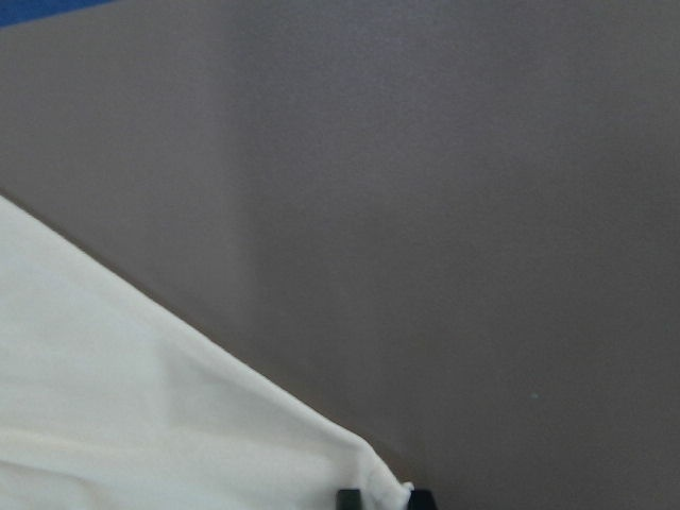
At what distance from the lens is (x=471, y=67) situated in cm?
15.3

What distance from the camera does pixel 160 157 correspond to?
16.6 cm

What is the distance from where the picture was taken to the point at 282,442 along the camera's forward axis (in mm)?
156

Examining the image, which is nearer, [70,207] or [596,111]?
[596,111]

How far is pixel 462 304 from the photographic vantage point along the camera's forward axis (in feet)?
0.505

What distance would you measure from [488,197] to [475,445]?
0.078 m

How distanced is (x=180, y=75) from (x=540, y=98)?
0.383 ft

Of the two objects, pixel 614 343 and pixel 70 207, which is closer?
pixel 614 343

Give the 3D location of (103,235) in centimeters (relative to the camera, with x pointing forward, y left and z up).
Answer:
(17.0, 8.2, 0.6)

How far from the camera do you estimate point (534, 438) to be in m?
0.151

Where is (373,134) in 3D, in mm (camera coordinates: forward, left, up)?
(157, -10, 38)

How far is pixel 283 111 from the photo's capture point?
0.161 m

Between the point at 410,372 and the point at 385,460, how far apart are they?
1.17 inches

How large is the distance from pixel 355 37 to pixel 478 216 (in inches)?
2.73

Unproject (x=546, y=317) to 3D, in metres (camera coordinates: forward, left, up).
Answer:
(0.151, -0.063, -0.020)

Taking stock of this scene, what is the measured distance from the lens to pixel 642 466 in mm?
147

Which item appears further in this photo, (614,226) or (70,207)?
(70,207)

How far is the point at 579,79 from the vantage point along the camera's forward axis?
14.9 centimetres

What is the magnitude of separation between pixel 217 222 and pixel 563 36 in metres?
0.123

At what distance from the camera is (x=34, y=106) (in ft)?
0.566

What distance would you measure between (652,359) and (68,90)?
0.687 ft
